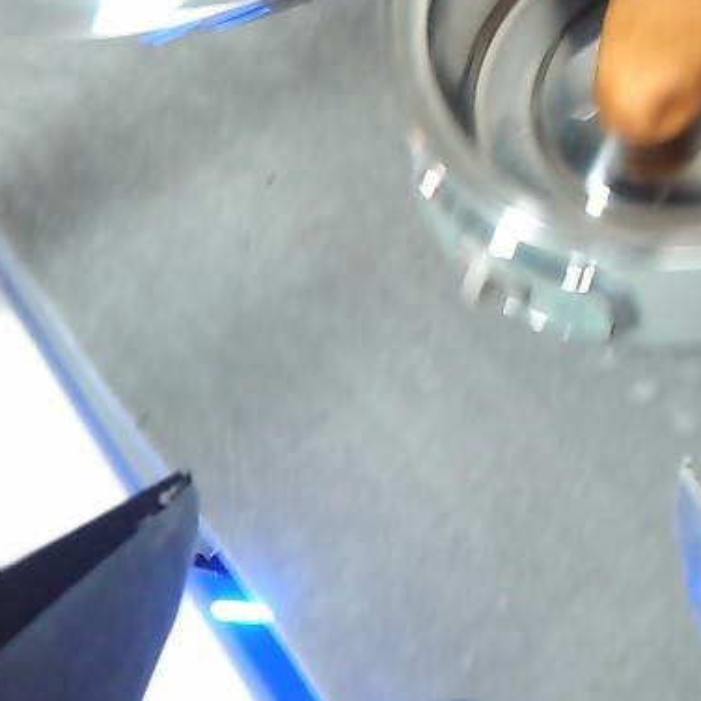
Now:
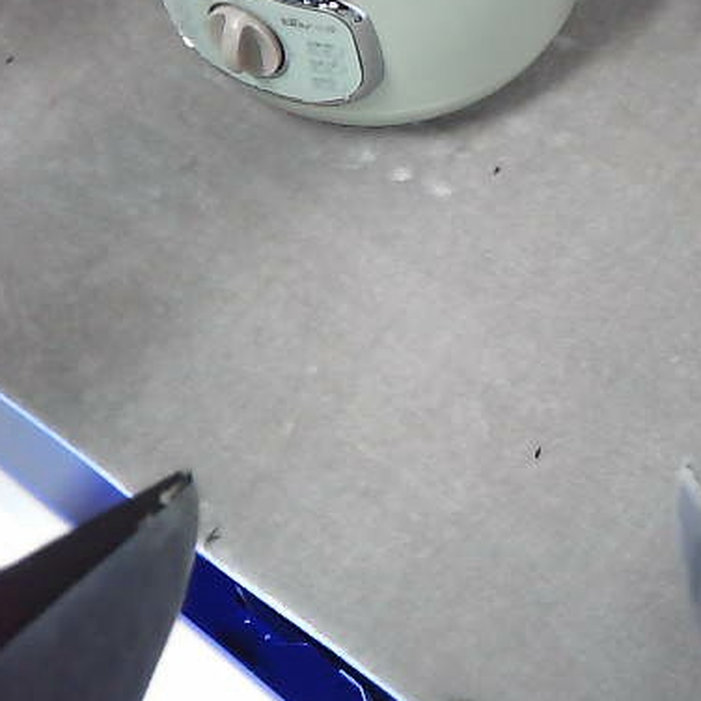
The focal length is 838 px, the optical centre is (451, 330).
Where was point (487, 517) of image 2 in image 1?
out of view
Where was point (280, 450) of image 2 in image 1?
[456, 687]
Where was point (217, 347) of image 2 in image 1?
[414, 552]
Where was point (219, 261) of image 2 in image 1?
[432, 454]
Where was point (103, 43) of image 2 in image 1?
[360, 175]
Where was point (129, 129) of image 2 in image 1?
[370, 281]
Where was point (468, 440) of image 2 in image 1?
out of view
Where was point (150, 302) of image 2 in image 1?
[359, 485]
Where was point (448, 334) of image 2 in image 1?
[658, 605]
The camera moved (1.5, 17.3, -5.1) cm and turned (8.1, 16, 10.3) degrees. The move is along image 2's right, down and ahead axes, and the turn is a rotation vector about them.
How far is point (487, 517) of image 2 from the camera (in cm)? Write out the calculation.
Same point in image 1: out of view, so can't triangulate
Depth by eye: about 40.5 cm
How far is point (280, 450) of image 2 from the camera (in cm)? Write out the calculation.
Same point in image 1: (456, 687)
Lens distortion: small
With the camera's turn undone = (456, 687) rotated by (-8.1, -16, -10.3) degrees = (292, 865)
Shift in y = 865 - 450 = 415 px
Pixels from centre = 865 - 330 = 535 px
Depth = (focal length * move down - pixels from centre * move ahead) / shift = (838 * 17.3 - 535 * (-5.1)) / 415 = (14497.4 - (-2728.5)) / 415 = 17225.9 / 415 = 41.5 cm
